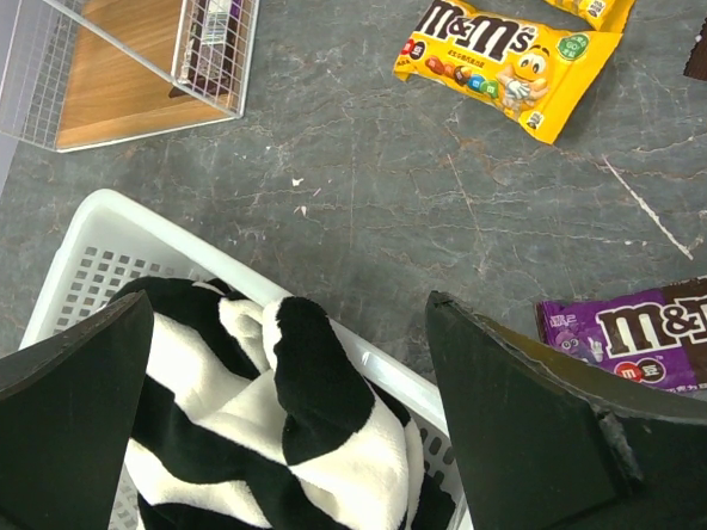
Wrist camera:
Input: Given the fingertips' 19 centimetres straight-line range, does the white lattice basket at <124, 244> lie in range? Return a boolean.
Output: false
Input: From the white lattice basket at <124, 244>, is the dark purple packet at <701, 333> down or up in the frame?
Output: down
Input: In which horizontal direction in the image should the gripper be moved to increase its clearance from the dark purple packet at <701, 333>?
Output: left
